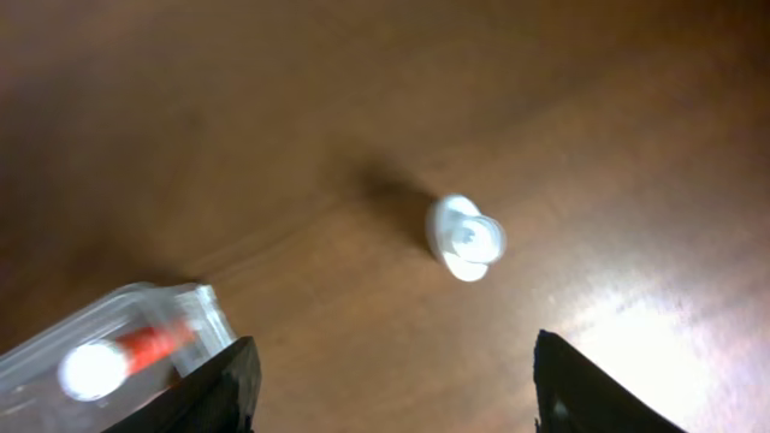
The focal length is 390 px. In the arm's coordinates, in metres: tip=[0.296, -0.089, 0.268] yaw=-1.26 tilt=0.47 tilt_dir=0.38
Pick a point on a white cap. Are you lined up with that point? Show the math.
White cap: pixel (94, 365)
Going straight down, the gripper lands at: (392, 264)
Error right in the image ≈ -0.181 m
Error up in the image ≈ -0.053 m
Image right, in the arm's axes = (cos(yaw), sin(yaw)) = (cos(-1.26), sin(-1.26)) = (0.306, -0.952)
Image up, in the arm's axes = (-sin(yaw), cos(yaw)) = (0.952, 0.306)
Move = error right × image right + error up × image up = -0.181 × (0.306, -0.952) + (-0.053) × (0.952, 0.306) = (-0.106, 0.156) m
New position = tip + move = (0.296, -0.089) + (-0.106, 0.156) = (0.190, 0.067) m
Length of the move = √((-0.106)² + 0.156²) = 0.189 m
Lined up (within 0.02 m)? 0.189 ≥ 0.02, so no
